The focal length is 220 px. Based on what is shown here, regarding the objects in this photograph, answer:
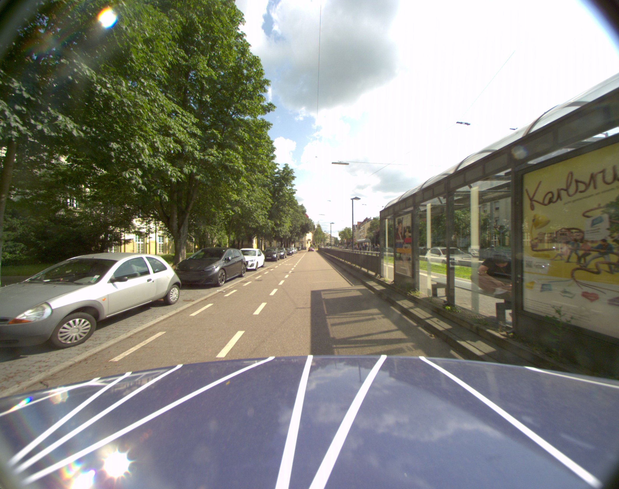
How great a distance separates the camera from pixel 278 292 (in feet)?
26.3

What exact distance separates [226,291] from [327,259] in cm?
1665

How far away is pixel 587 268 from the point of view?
204 centimetres

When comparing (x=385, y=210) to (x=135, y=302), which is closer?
(x=135, y=302)

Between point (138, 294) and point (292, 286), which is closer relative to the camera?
point (138, 294)

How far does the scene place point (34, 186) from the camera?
914cm

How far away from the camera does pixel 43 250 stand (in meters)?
16.2

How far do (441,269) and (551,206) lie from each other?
1310cm

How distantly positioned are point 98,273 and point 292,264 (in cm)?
1539

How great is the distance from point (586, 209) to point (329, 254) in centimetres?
2955

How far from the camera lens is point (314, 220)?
194 feet

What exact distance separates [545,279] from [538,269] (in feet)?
0.41

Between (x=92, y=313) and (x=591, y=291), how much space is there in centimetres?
658

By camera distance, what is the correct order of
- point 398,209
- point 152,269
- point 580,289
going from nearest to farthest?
point 580,289, point 152,269, point 398,209

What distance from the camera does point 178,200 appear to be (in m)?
12.8

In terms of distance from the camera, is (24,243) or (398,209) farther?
(24,243)

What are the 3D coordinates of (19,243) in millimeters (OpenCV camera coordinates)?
(-20880, -216, 15568)

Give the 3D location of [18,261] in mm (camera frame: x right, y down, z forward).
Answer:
(-19998, 1017, 14898)

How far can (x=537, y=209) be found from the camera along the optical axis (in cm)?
252

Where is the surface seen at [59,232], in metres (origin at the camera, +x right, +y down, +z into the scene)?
(-20.16, -1.17, 17.47)

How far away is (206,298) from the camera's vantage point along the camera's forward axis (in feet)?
23.8

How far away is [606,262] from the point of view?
1920mm

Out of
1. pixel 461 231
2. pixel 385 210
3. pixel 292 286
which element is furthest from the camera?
pixel 461 231
